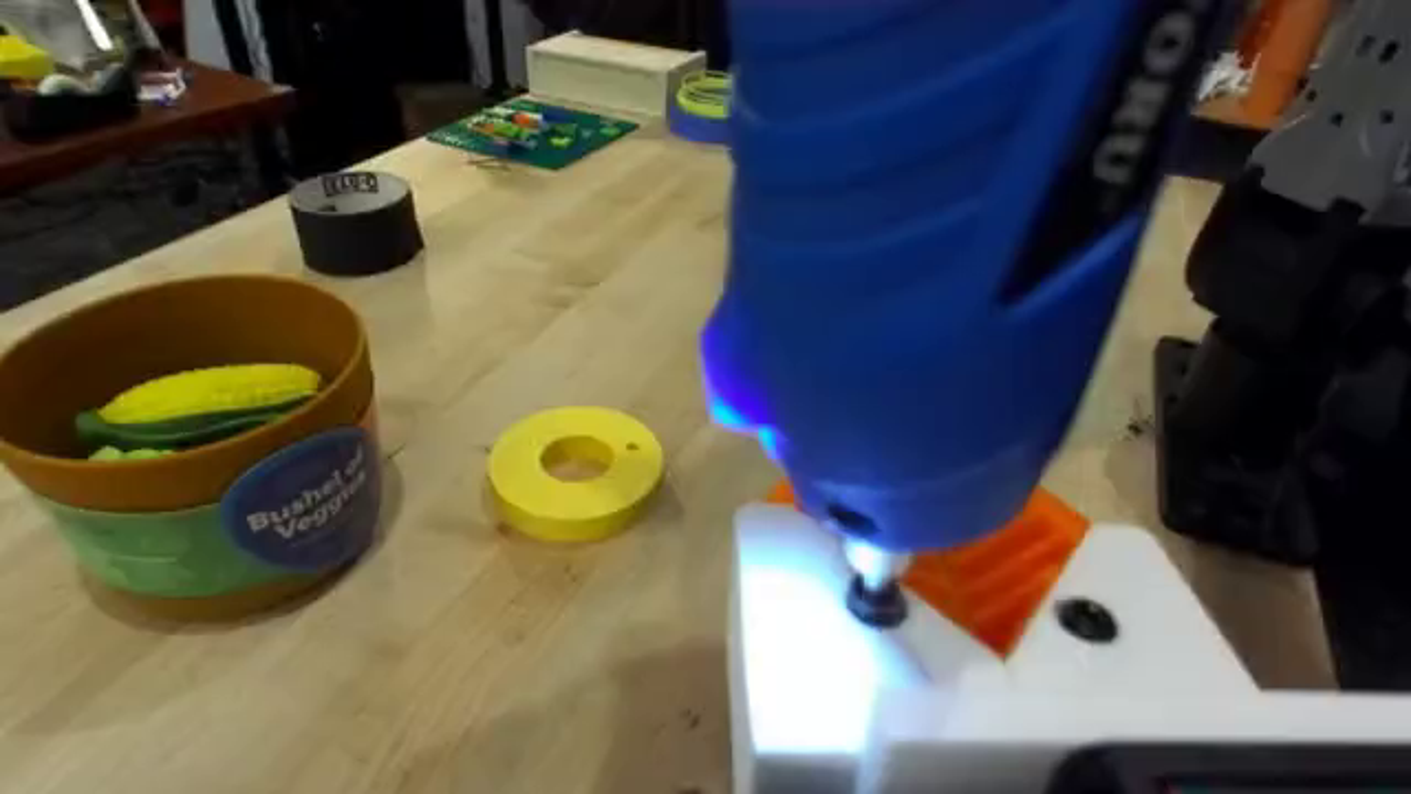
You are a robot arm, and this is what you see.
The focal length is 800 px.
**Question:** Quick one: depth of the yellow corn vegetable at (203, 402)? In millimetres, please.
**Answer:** Measured from the camera, the yellow corn vegetable at (203, 402) is 343 mm away.

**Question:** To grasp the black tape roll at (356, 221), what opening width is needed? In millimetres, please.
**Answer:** The breadth of the black tape roll at (356, 221) is about 84 mm.

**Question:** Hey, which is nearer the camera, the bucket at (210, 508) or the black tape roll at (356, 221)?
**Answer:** Measured from the camera, the closer of the bucket at (210, 508) and the black tape roll at (356, 221) is the bucket.

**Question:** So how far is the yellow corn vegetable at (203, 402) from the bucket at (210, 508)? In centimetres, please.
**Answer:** Between the yellow corn vegetable at (203, 402) and the bucket at (210, 508), the distance is 7.3 cm.

